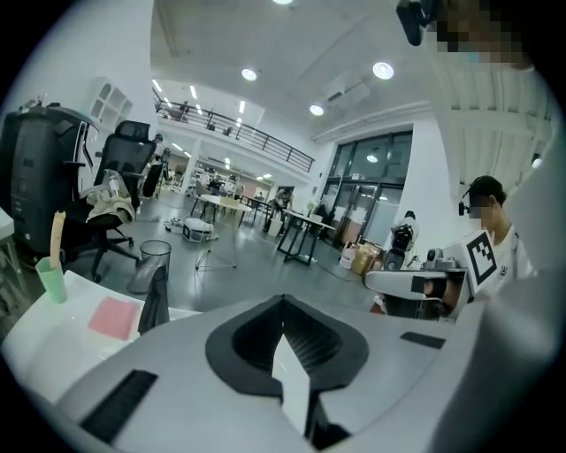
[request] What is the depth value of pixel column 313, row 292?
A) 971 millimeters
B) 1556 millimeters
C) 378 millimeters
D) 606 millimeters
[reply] B
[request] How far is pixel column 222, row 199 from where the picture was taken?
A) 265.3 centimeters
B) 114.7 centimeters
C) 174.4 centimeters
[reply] B
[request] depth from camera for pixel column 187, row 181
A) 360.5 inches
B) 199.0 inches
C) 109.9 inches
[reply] B
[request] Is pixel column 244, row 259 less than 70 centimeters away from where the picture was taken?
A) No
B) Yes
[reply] A
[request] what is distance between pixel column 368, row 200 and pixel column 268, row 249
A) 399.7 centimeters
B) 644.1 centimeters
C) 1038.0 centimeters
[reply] A
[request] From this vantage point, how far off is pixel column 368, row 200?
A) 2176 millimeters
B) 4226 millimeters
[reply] B
